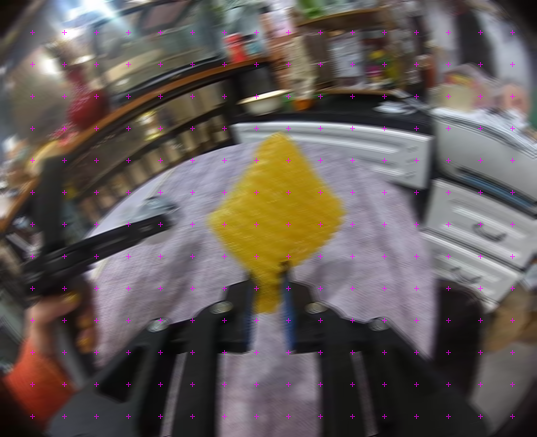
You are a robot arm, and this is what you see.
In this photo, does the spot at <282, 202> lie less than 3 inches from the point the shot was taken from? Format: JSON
{"answer": false}
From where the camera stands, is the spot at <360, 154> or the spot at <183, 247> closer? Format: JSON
{"answer": "spot at <183, 247>"}
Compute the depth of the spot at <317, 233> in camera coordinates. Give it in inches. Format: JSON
{"answer_in": 5.2}
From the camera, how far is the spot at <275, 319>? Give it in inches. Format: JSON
{"answer_in": 6.7}
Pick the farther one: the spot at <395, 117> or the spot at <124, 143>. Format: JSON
{"answer": "spot at <124, 143>"}
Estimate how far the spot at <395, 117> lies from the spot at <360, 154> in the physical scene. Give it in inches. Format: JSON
{"answer_in": 5.9}
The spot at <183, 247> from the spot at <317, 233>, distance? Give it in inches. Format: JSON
{"answer_in": 8.8}
